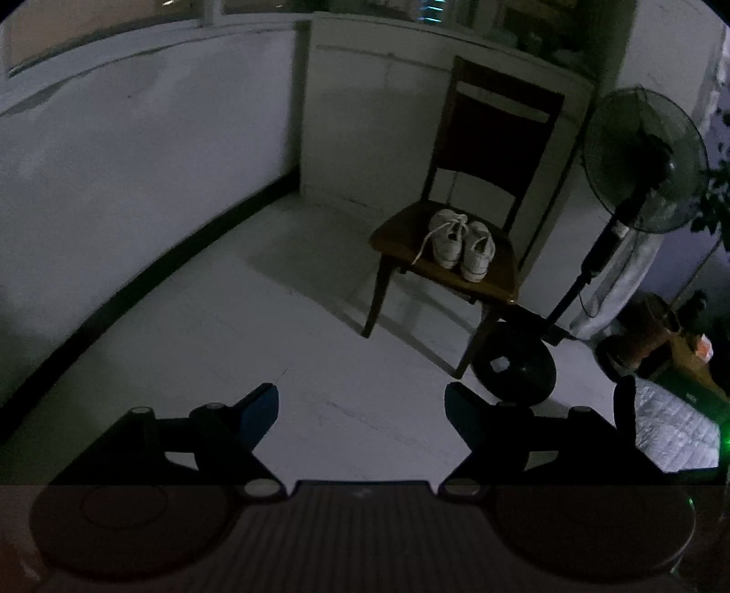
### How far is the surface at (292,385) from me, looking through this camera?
Somewhere near 0.896 m.

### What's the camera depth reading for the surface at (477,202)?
Somewhere near 1.081 m.

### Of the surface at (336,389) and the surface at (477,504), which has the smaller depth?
I'd say the surface at (477,504).

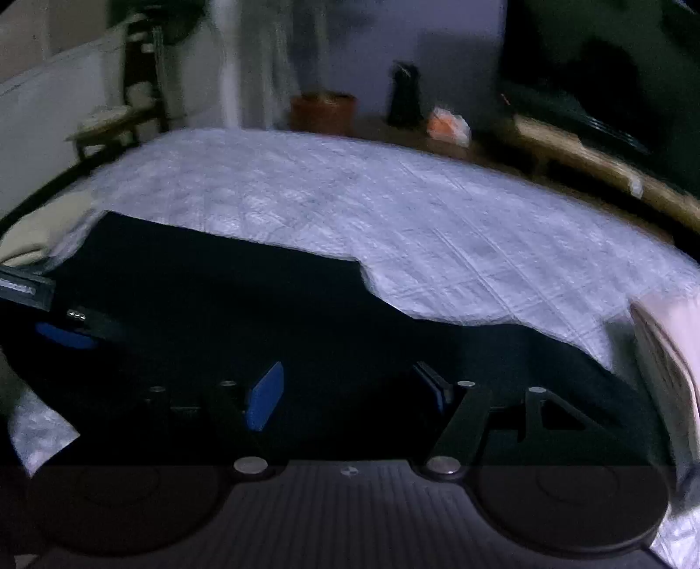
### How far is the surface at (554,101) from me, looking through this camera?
Somewhere near 0.718 m.

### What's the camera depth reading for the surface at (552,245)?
Somewhere near 0.337 m.

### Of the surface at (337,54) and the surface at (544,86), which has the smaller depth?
I'd say the surface at (544,86).

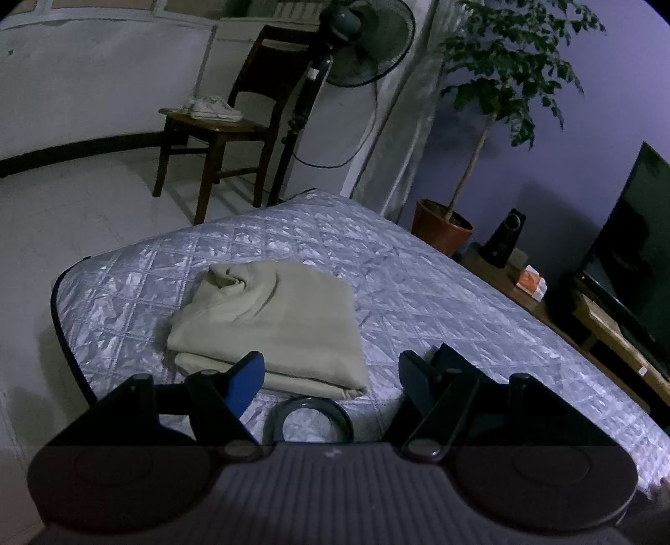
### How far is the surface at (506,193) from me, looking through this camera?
Somewhere near 1.217 m.

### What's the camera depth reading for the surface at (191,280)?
Somewhere near 0.350 m.

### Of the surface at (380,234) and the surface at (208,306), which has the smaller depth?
I'd say the surface at (208,306).

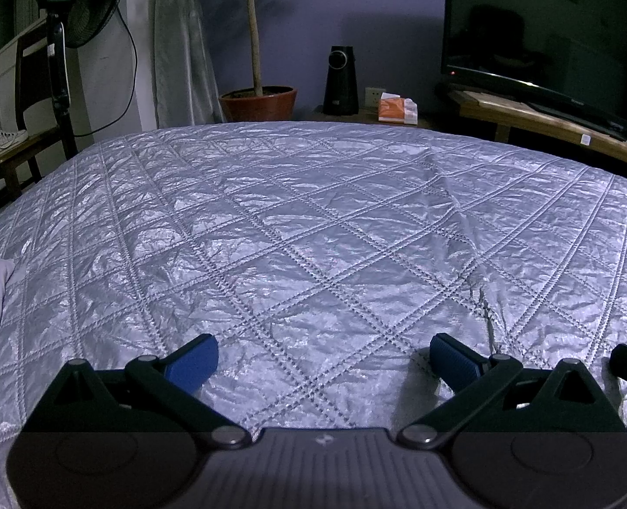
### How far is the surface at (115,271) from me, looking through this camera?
Somewhere near 0.205 m.

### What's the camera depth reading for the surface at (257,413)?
Somewhere near 0.126 m.

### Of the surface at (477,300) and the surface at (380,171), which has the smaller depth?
I'd say the surface at (477,300).

